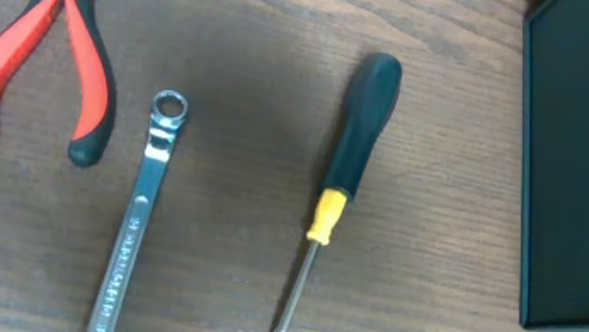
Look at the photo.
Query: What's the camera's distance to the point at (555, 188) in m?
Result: 0.265 metres.
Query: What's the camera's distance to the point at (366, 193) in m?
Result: 0.265 metres.
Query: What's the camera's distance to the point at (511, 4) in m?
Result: 0.327 metres.
